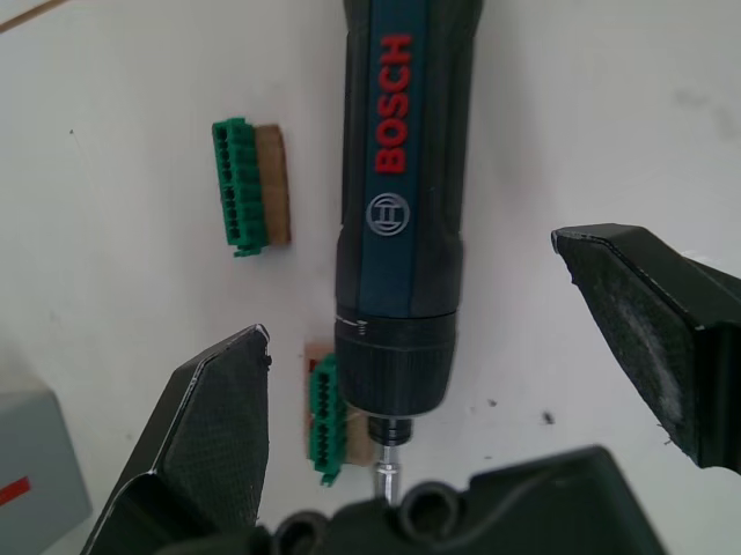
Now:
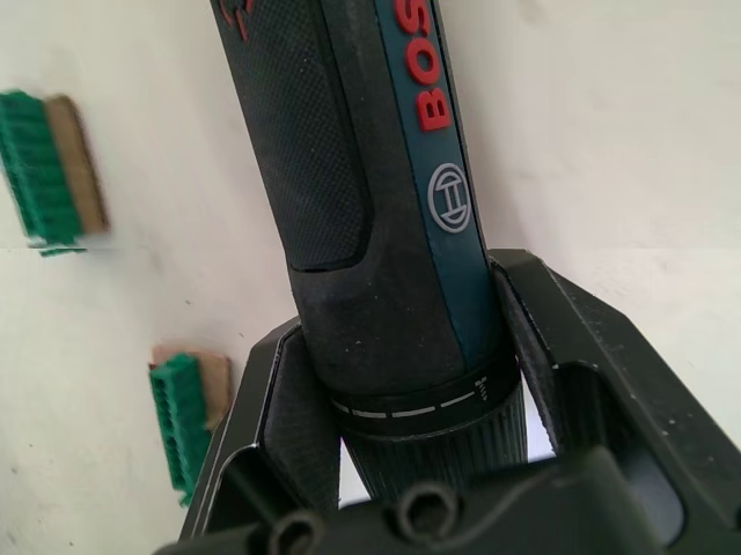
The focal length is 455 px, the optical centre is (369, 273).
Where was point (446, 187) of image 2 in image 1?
moved
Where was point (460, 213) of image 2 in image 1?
moved
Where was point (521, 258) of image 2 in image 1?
on the gripper
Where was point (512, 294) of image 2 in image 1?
on the gripper
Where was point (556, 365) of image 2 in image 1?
on the gripper
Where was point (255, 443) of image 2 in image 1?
on the gripper
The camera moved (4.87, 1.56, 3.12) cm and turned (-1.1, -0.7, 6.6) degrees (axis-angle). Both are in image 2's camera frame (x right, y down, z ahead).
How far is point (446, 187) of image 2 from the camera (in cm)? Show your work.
In image 1: it moved, so can't triangulate
Depth ~ 7.0 cm
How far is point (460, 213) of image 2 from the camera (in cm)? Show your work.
In image 1: it moved, so can't triangulate
Depth ~ 7.2 cm
